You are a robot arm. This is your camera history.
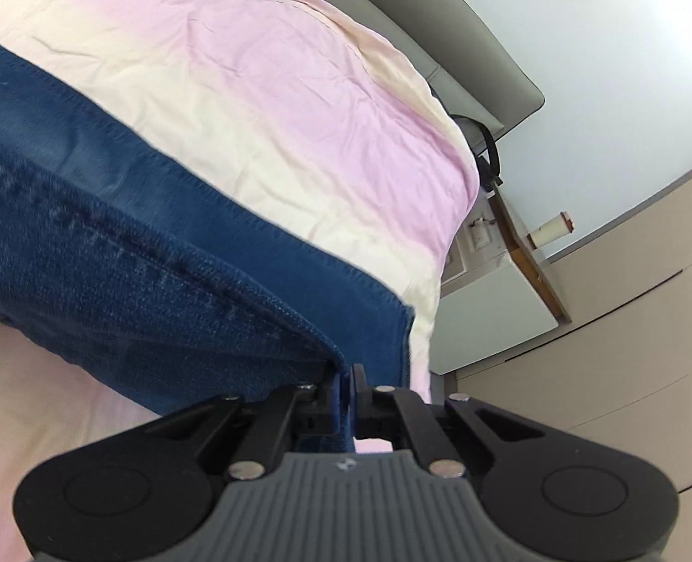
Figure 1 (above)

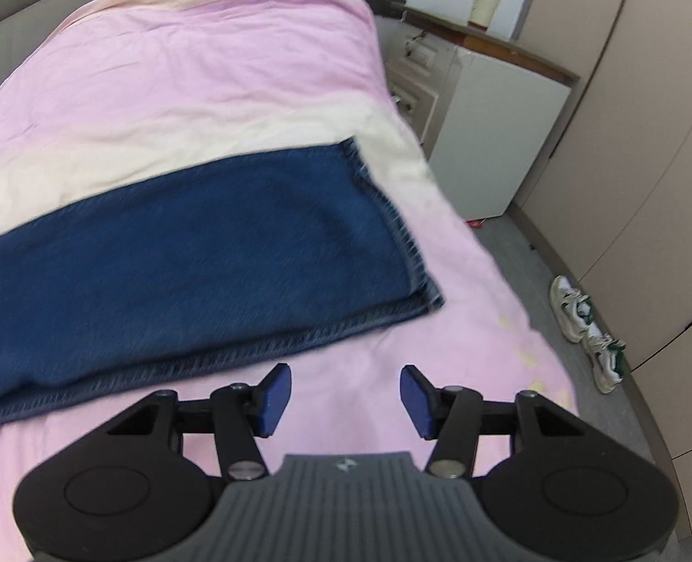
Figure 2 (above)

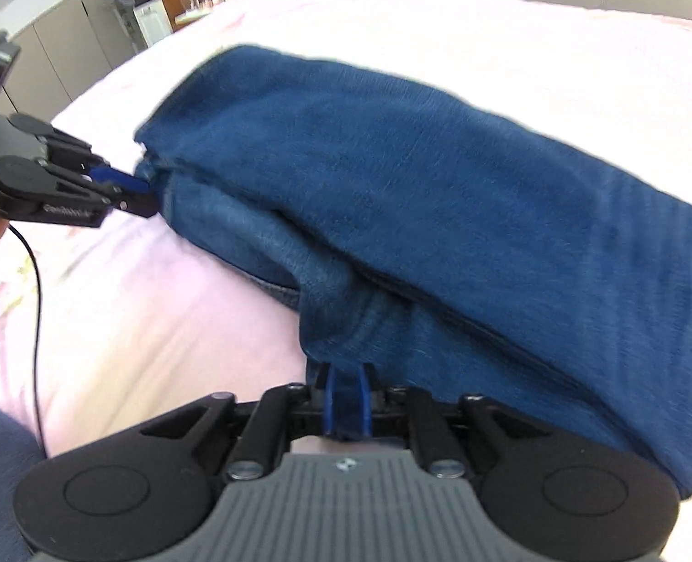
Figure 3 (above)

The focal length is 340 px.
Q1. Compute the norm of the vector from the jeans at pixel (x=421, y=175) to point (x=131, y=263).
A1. About 22.1 cm.

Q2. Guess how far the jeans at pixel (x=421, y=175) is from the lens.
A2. About 15.4 cm.

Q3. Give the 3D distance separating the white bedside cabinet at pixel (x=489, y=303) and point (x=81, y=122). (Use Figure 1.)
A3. About 127.4 cm.

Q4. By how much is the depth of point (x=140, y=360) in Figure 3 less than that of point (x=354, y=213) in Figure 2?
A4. 10.1 cm.

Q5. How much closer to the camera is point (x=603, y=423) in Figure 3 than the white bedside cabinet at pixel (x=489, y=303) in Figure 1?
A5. 107.7 cm.

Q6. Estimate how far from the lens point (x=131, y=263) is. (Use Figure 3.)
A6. About 23.1 cm.

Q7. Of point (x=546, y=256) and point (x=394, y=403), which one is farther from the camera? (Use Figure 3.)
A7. Point (x=546, y=256).

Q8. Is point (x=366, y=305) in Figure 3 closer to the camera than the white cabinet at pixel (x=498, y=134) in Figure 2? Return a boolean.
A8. True

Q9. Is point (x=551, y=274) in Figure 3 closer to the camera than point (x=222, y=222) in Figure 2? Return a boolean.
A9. True

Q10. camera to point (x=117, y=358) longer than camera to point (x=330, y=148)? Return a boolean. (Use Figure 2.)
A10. False

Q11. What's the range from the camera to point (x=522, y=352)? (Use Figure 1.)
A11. About 143.0 cm.

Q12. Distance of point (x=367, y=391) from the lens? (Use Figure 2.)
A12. About 21.2 cm.

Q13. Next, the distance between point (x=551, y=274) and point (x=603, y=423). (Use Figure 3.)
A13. About 7.7 cm.

